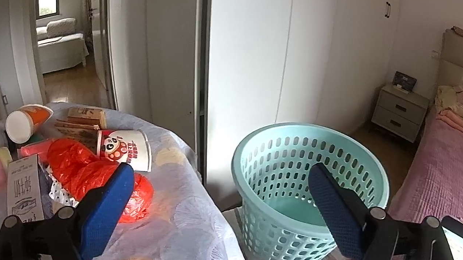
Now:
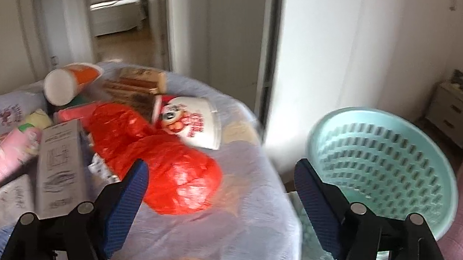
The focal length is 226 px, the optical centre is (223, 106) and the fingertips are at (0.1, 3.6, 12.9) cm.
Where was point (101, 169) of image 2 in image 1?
[59, 196]
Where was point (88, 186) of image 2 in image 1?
[48, 210]
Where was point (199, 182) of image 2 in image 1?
[134, 195]
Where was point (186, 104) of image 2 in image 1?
[122, 136]
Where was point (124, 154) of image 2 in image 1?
[76, 177]
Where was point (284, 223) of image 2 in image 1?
[211, 224]
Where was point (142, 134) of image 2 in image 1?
[88, 161]
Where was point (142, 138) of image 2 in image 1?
[88, 164]
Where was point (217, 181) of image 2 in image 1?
[150, 195]
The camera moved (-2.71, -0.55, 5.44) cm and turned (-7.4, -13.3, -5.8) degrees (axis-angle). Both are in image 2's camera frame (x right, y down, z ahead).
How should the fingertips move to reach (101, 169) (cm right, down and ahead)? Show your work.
Same point in image 1: (59, 196)
Lens distortion: too large to triangulate
Depth ≈ 20.1 cm
Right of the camera ≈ -12.6 cm
Down from the camera ≈ 6.6 cm
From the fingertips = (right, down, depth) − fingertips = (-12.6, 6.6, 20.1) − (0.1, 3.6, 12.9) = (-12.7, 3.0, 7.2) cm
Between the fingers? no
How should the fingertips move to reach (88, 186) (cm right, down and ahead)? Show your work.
Same point in image 1: (48, 210)
Lens distortion: too large to triangulate
Depth ≈ 16.8 cm
Right of the camera ≈ -12.3 cm
Down from the camera ≈ 7.3 cm
From the fingertips = (right, down, depth) − fingertips = (-12.3, 7.3, 16.8) − (0.1, 3.6, 12.9) = (-12.4, 3.7, 3.9) cm
Between the fingers? no
